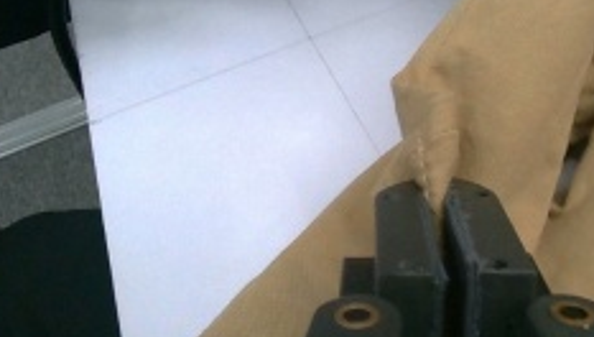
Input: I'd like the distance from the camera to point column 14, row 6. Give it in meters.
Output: Roughly 1.13m.
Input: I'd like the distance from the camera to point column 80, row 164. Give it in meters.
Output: Roughly 1.17m.
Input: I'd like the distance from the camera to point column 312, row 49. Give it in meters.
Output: Roughly 0.26m.
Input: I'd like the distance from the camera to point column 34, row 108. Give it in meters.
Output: Roughly 1.28m.
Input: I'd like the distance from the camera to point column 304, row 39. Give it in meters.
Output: Roughly 0.27m.
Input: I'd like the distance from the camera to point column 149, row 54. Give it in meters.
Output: Roughly 0.29m.
